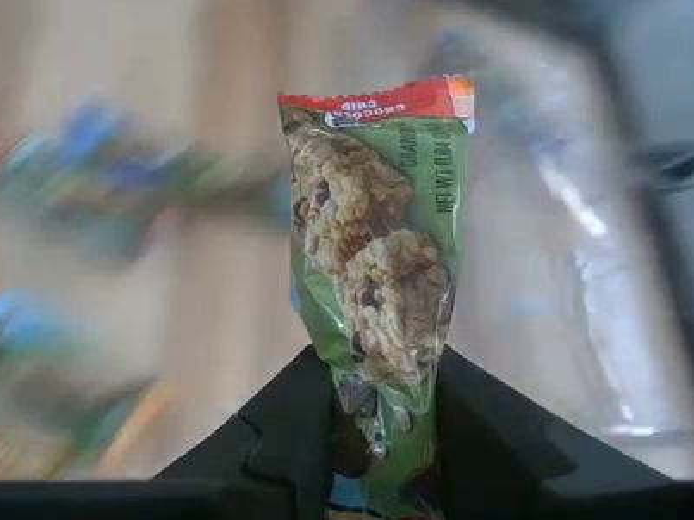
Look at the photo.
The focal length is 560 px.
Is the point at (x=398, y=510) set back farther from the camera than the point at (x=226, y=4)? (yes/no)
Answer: No
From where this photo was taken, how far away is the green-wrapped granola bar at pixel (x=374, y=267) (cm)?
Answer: 9.5
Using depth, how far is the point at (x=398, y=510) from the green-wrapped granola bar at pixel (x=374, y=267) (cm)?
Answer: 4.0
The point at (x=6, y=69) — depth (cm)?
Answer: 29.8
